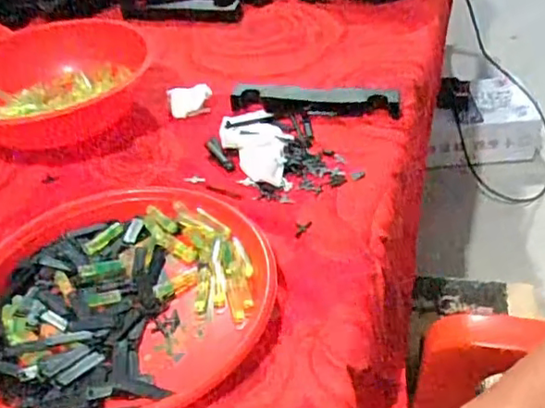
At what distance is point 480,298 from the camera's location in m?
0.882

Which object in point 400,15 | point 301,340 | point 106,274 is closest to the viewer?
point 301,340

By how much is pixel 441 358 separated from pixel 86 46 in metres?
0.607

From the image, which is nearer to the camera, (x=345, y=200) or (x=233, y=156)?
(x=345, y=200)

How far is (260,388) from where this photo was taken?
0.423 m

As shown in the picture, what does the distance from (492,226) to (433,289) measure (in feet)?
2.439

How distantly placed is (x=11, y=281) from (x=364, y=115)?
407 millimetres

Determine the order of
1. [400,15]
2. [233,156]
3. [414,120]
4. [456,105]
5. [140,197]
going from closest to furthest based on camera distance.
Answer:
[140,197], [233,156], [414,120], [400,15], [456,105]

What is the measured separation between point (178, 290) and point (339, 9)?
569mm

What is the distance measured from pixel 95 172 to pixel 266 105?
0.686 ft

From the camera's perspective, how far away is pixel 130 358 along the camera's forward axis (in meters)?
0.455

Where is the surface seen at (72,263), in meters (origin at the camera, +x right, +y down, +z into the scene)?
(-0.176, 0.052, 0.531)

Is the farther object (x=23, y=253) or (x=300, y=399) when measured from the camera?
(x=23, y=253)

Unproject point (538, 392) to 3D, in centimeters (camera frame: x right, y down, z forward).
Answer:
(14.9, 10.6, 33.4)

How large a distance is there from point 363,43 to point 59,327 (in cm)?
57.9

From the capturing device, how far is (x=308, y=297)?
0.497 meters

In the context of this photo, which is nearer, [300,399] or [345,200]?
[300,399]

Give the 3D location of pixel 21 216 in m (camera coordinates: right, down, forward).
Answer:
(-0.255, 0.013, 0.618)

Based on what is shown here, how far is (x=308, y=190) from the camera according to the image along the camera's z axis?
1.998 feet

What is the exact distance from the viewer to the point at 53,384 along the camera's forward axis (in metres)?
0.434

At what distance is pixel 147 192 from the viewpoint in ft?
1.910

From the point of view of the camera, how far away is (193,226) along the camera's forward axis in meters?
0.550

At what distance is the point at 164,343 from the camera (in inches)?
18.36
